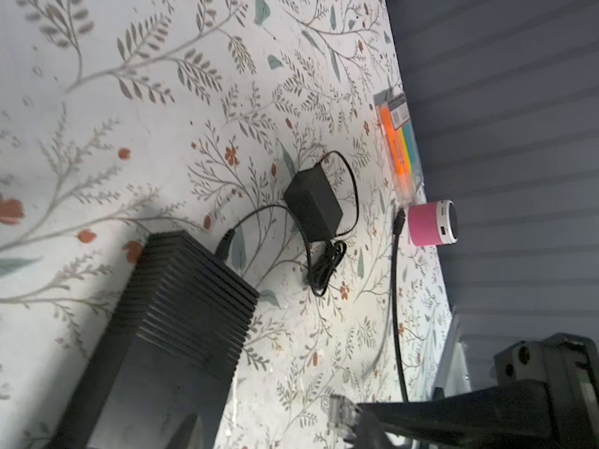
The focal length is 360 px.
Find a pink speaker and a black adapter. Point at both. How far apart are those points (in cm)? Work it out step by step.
Pink speaker: pixel (433, 217), depth: about 52.7 cm
Black adapter: pixel (312, 201), depth: about 28.3 cm
Offset in the image plane: about 20.1 cm
Depth offset = 52.7 - 28.3 = 24.4 cm
Distance = sqrt(offset in the image plane^2 + depth offset^2) = sqrt(20.1^2 + 24.4^2) = 31.6 cm
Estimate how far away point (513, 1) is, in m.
0.532
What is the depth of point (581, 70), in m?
0.517
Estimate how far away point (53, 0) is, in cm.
16.3
